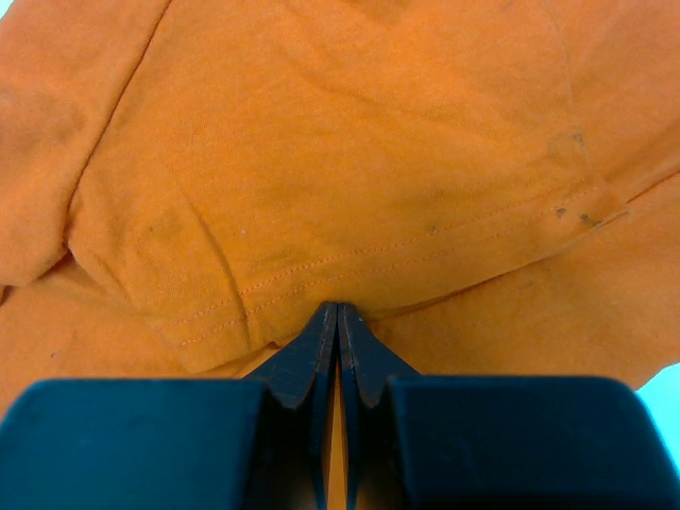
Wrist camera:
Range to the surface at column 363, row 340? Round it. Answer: The depth is 4 inches.
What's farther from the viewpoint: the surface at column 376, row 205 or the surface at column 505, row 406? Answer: It would be the surface at column 376, row 205.
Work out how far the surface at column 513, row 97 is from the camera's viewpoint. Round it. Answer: It's roughly 5 inches from the lens.
